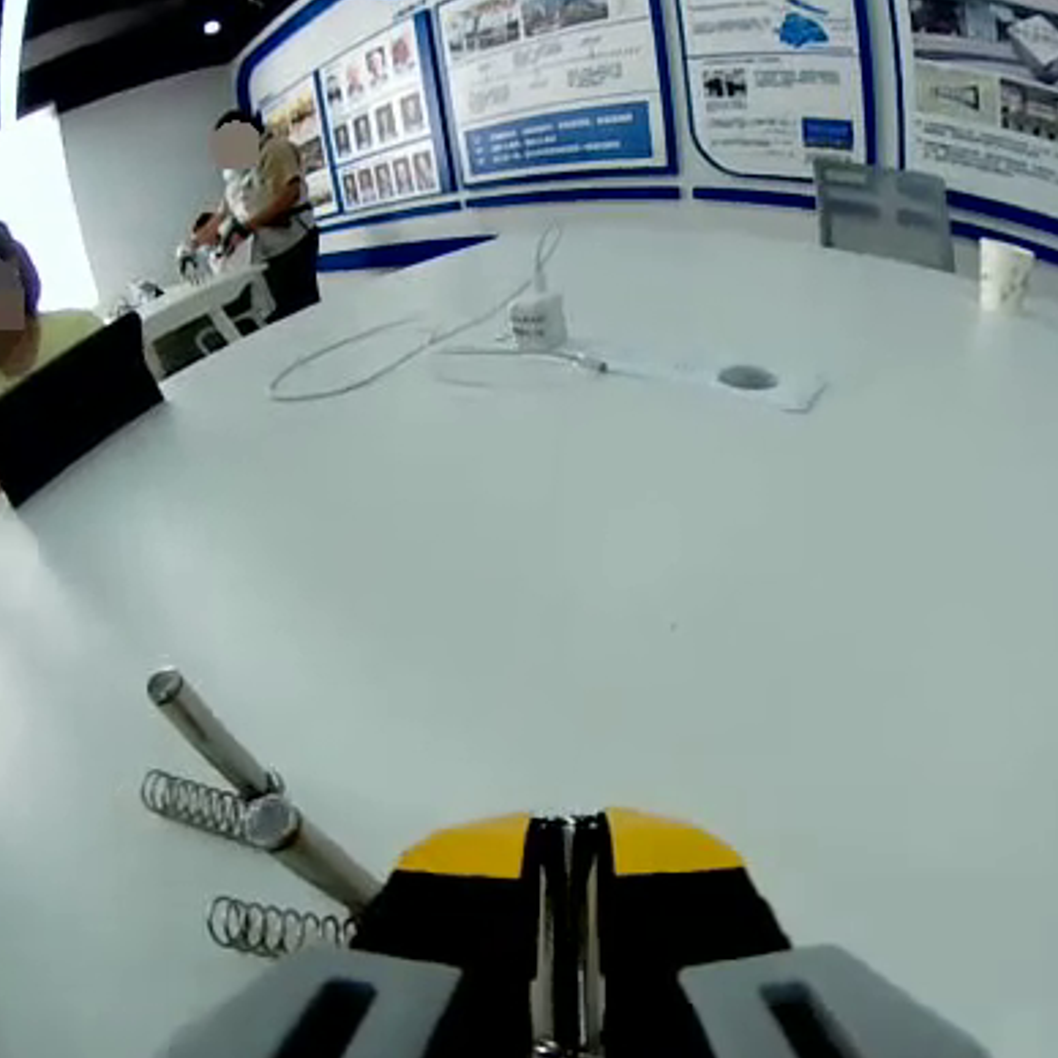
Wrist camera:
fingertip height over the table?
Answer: The drop is 2.3 cm.
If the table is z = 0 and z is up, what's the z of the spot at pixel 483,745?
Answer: Its height is 0.0 cm.
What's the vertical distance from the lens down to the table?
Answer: It's 14.9 cm up.
